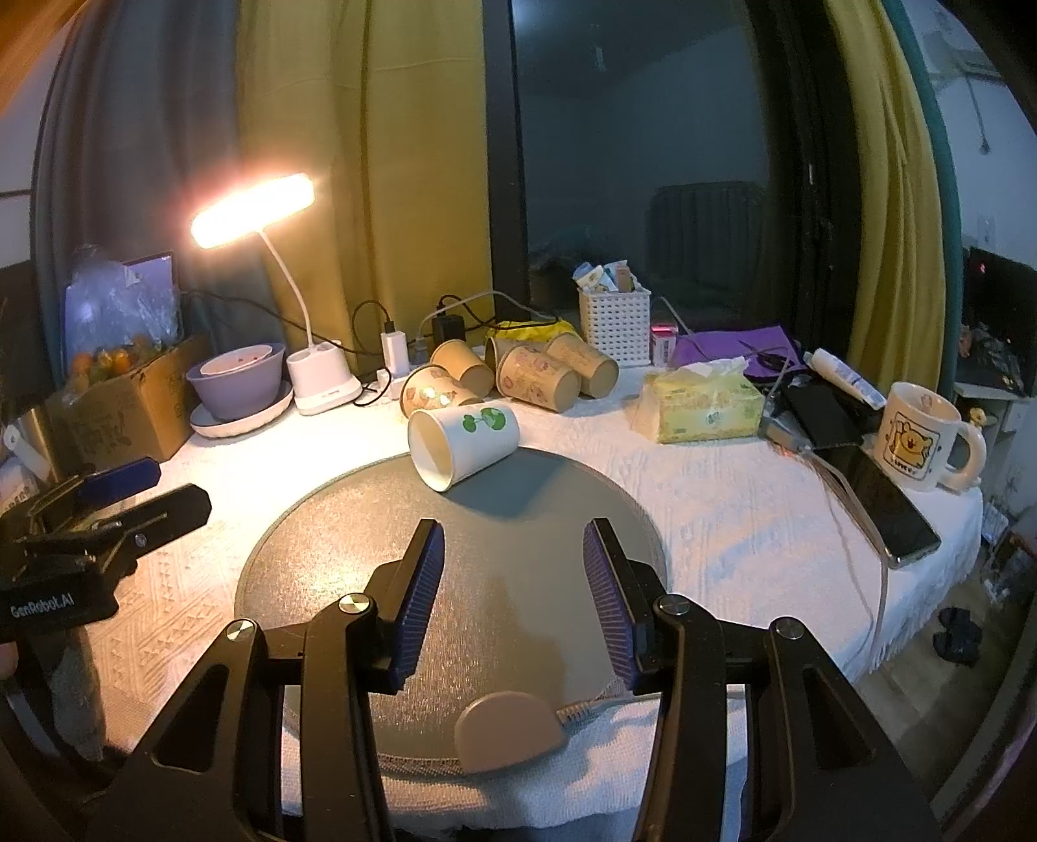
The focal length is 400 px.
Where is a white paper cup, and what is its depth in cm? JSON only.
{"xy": [455, 442], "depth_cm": 31.4}
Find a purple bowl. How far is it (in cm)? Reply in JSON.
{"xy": [239, 393], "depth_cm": 45.2}
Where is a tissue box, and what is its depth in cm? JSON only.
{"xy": [700, 401], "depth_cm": 36.3}
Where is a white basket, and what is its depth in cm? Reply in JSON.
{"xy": [617, 320], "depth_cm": 55.4}
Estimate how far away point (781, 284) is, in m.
0.89
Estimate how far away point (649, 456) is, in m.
0.37
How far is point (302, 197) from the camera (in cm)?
35.7
